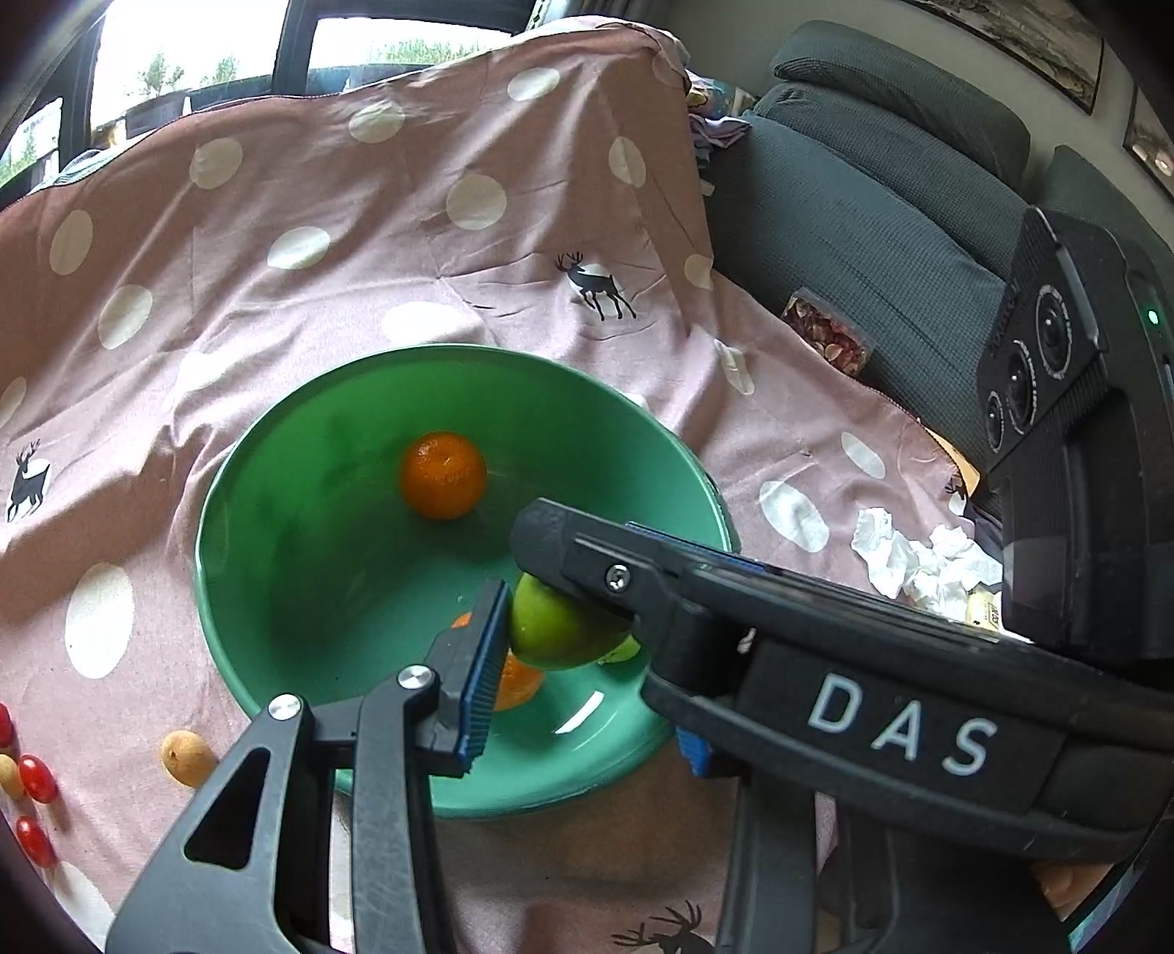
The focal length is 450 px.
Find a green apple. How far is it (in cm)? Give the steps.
Pixel: (556, 630)
Edge pixels: (512, 612), (604, 655)
Span in the image = √((604 − 512)² + (655 − 612)²) = 102 px
Physical span ≈ 2.5 cm
Depth = focal length × physical span / span in the image = 450 × 2.5 / 102 = 11.0 cm
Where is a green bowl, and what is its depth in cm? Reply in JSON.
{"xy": [323, 584], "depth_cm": 18.5}
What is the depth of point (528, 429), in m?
0.240
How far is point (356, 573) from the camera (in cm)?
19.7
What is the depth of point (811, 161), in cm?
53.3
